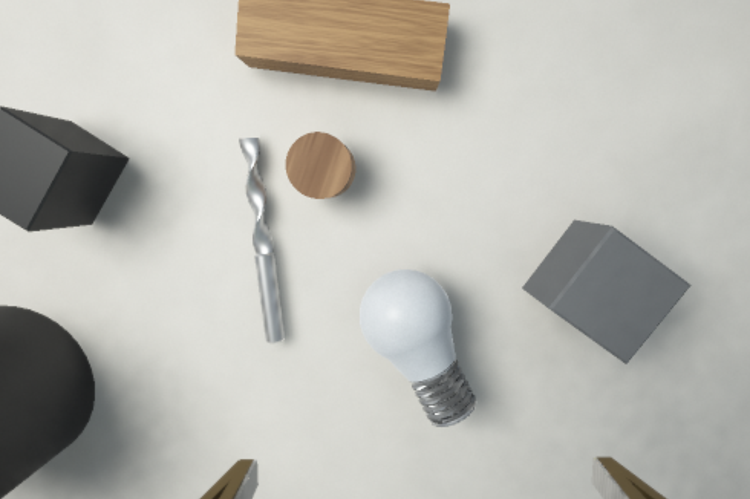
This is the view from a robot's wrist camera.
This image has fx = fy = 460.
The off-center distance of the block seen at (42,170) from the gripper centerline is 15.0 cm to the left.
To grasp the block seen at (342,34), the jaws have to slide left.
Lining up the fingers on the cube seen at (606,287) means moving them 8.3 cm to the right and 3.1 cm up.
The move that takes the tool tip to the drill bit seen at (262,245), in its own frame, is 7.2 cm to the left, 4.4 cm up and 12.0 cm forward.
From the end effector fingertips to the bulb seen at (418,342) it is 8.4 cm.
